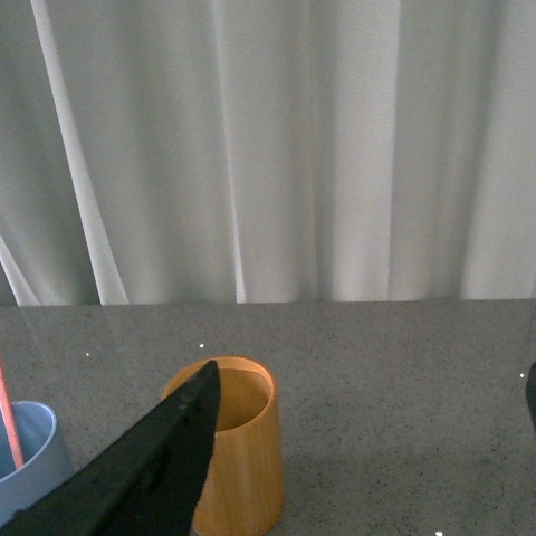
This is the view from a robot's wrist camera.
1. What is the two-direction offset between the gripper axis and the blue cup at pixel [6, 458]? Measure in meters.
0.261 metres left / 0.228 metres down
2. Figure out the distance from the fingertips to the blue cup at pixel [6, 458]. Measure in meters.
Approximately 0.378 metres
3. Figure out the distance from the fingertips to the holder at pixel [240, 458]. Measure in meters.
Approximately 0.238 metres
